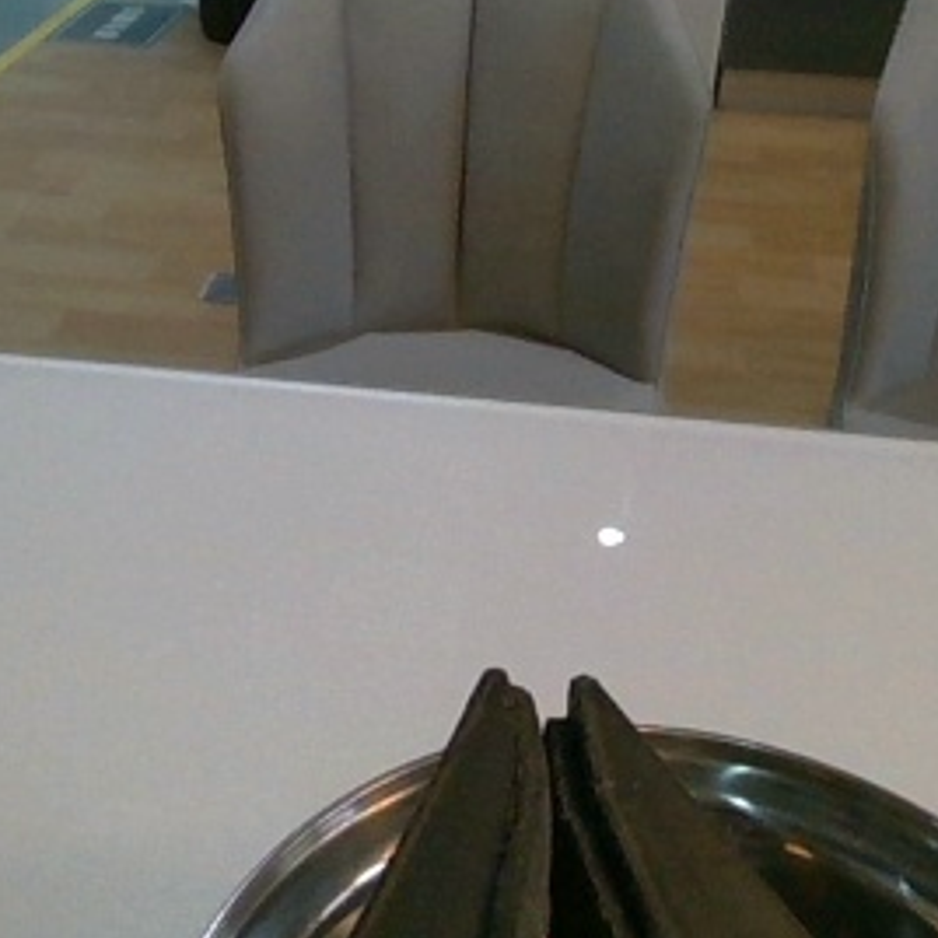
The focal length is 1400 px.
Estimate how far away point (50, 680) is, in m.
0.623
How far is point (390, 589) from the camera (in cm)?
68.7
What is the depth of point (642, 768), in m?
0.086
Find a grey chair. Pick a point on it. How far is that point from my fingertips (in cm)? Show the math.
Where the fingertips would meet: at (531, 718), depth ≈ 10.2 cm
Grey chair: at (463, 141), depth ≈ 142.5 cm
Forward = object depth - fingertip depth = 142.5 - 10.2 = 132.3 cm
Right of the fingertips ≈ 4.6 cm
Down from the fingertips ≈ -31.0 cm
Distance = √(forward² + right² + down²) = √(132.3² + 4.6² + (-31.0)²) = 136.0 cm
